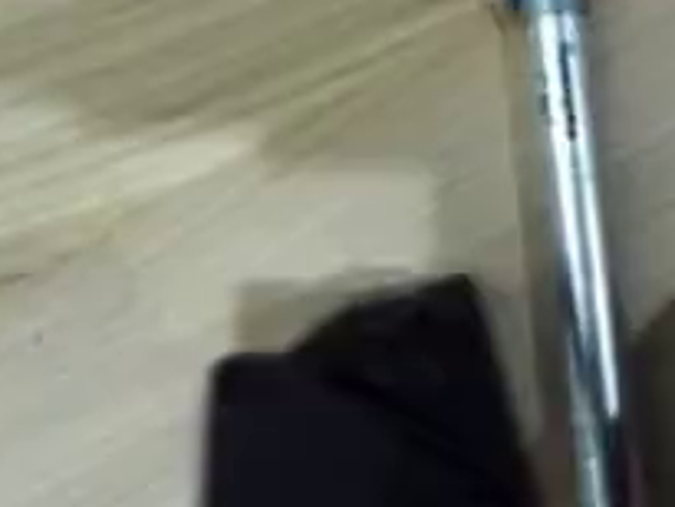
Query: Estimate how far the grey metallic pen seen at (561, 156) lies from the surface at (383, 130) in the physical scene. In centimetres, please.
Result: 3.1 cm
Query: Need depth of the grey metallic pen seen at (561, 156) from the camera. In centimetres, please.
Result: 20.4 cm
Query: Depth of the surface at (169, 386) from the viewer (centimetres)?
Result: 20.9 cm
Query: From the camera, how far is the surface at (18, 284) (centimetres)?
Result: 20.9 cm
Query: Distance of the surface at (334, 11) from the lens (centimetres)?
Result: 21.0 cm
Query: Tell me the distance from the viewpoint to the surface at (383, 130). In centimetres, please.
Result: 21.0 cm
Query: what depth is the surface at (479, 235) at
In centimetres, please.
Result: 21.0 cm
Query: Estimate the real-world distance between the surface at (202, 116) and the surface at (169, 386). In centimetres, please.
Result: 4.7 cm
